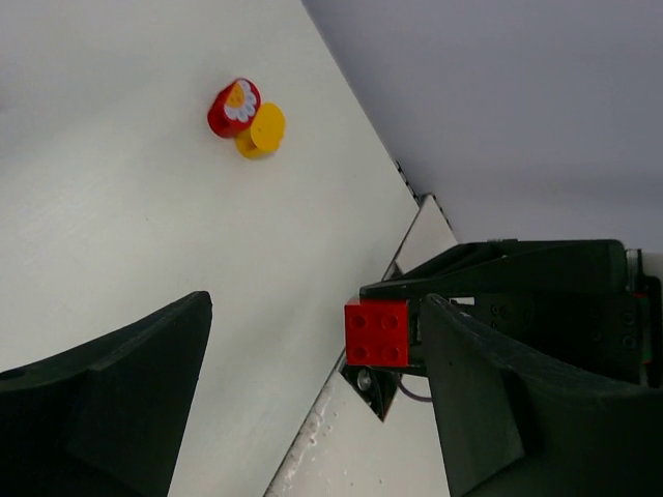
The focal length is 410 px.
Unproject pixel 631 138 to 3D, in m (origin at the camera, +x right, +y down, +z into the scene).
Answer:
(0.405, -0.155, 0.533)

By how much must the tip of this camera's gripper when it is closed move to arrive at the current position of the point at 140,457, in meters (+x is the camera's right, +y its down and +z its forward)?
(-0.039, 0.031, -0.054)

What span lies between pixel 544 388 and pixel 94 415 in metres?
0.081

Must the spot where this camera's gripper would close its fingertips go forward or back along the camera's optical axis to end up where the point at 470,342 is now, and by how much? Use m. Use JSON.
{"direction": "back", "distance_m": 0.054}

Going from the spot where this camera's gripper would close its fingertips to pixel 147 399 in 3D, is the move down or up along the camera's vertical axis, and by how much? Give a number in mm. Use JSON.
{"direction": "down", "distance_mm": 18}

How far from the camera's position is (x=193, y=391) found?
0.430ft

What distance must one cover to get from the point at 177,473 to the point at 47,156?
296mm

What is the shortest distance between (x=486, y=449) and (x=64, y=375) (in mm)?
85

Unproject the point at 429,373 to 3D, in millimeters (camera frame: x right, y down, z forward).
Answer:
(34, 39, 133)

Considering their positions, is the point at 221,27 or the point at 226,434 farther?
the point at 221,27

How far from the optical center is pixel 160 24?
40.7 cm

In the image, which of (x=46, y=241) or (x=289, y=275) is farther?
(x=289, y=275)

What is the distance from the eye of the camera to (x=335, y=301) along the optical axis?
54.0cm

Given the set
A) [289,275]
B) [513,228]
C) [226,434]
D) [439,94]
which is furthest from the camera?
[513,228]

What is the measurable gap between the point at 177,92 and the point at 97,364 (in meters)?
0.396

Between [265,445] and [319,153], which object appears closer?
[265,445]

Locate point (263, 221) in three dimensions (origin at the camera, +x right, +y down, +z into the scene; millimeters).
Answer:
(-74, -39, 471)

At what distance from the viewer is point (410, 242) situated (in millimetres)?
682

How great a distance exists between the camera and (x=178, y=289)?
0.389m

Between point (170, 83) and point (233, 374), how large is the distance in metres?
0.305

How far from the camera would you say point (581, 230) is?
0.659 metres

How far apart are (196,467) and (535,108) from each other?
24.05 inches

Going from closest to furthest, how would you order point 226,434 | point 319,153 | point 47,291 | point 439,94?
point 47,291 < point 226,434 < point 319,153 < point 439,94

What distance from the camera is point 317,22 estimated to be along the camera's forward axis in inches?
24.35

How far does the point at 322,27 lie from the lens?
62.2 cm

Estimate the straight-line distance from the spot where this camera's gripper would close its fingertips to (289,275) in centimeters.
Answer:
34.2

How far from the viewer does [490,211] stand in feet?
2.356
